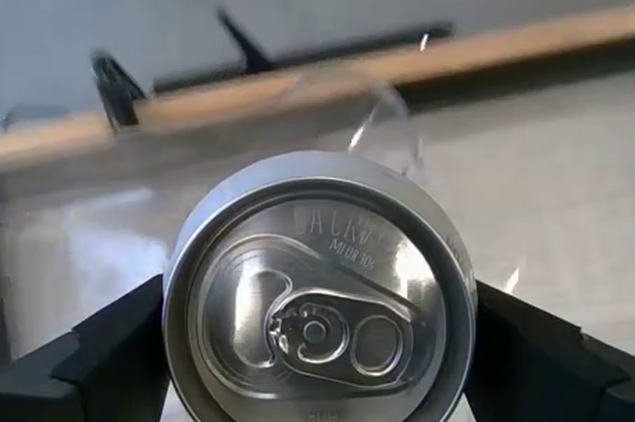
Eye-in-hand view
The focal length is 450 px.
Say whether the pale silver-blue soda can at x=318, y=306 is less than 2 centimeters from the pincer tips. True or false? False
